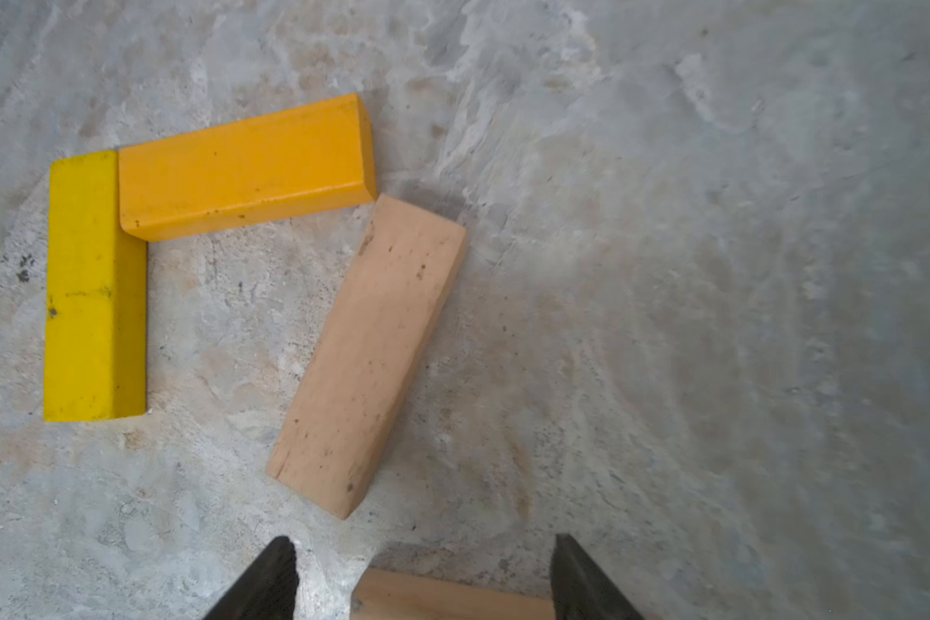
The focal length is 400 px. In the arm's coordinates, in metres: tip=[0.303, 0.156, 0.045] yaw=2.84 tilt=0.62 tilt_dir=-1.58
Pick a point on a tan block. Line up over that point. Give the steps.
Tan block: at (451, 617)
Going straight down, the gripper lands at: (442, 506)
Offset right in the image ≈ 0.005 m
Offset up in the image ≈ -0.025 m
Image right, in the arm's axes = (cos(yaw), sin(yaw)) = (cos(2.84), sin(2.84)) = (-0.955, 0.297)
Image up, in the arm's axes = (-sin(yaw), cos(yaw)) = (-0.297, -0.955)
Move = offset right · image right + offset up · image up = 0.005 · (-0.955, 0.297) + (-0.025) · (-0.297, -0.955) = (0.003, 0.025) m
New position = tip + move = (0.303, 0.156) + (0.003, 0.025) = (0.306, 0.181) m
Length of the move = √(0.003² + 0.025²) = 0.025 m
Already lined up (within 0.02 m)? 0.025 ≥ 0.02, so no
